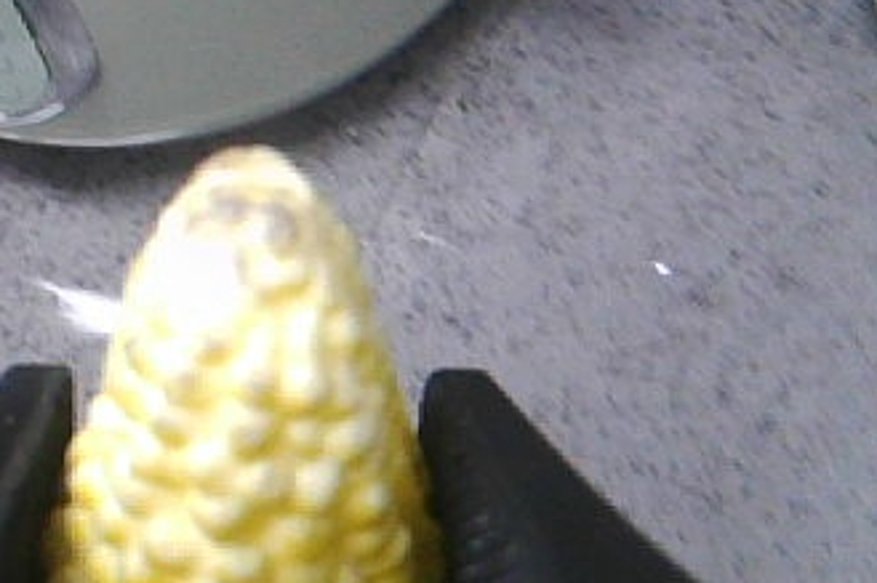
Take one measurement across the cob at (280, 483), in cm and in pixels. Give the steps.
True size ~ 2.7 cm
Edge pixels: (67, 483), (425, 483)
Apparent size = 425 - 67 = 358 px
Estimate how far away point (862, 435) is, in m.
0.318
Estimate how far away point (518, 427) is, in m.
0.105
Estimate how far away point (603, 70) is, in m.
0.376
